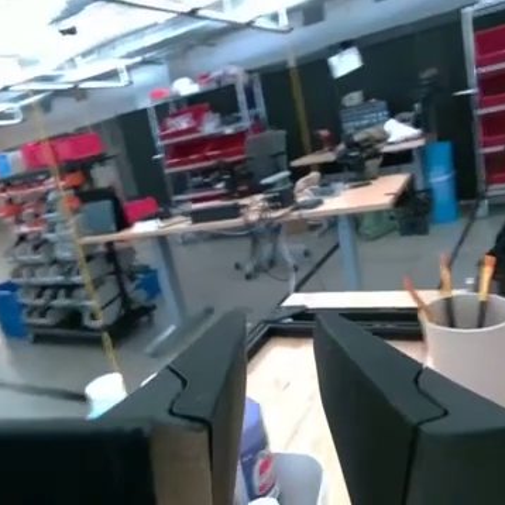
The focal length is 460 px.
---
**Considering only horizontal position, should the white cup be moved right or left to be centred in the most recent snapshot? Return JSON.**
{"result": "left"}

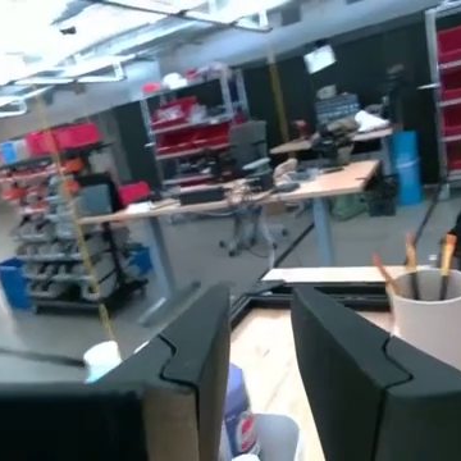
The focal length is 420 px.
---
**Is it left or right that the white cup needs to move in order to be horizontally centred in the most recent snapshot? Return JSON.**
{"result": "left"}

